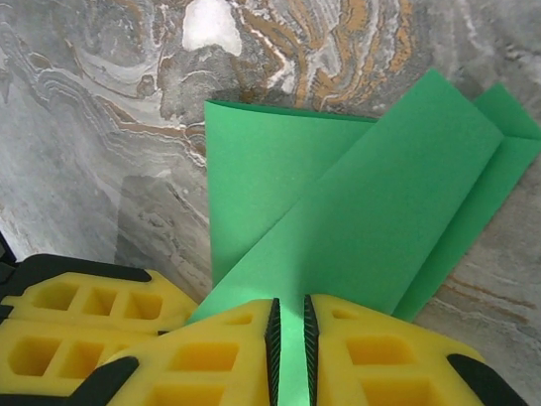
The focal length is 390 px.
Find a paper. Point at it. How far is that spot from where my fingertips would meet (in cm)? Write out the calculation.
Where the fingertips would meet: pixel (293, 315), depth ≈ 9.3 cm
Paper: pixel (357, 209), depth ≈ 8.2 cm
Ahead = object depth − fingertip depth = 8.2 − 9.3 = -1.1 cm
Right of the fingertips ≈ 1.3 cm
Down from the fingertips ≈ -2.7 cm
Total distance = √(ahead² + right² + down²) = √((-1.1)² + 1.3² + (-2.7)²) = 3.2 cm
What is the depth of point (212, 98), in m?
0.11
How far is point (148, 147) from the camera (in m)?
0.13
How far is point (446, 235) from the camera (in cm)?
7.9
